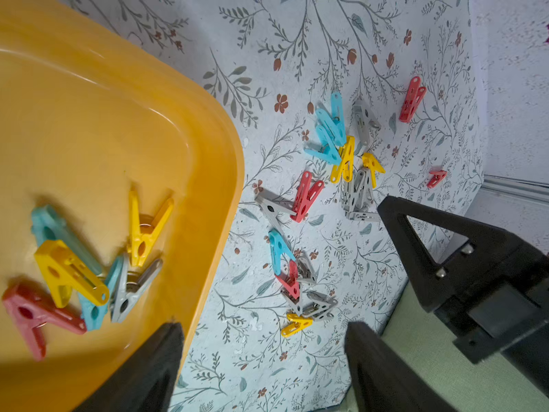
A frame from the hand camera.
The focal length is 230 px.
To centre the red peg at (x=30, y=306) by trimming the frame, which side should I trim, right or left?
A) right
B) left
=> A
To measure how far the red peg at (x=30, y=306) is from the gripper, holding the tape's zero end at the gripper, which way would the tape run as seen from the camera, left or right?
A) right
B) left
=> B
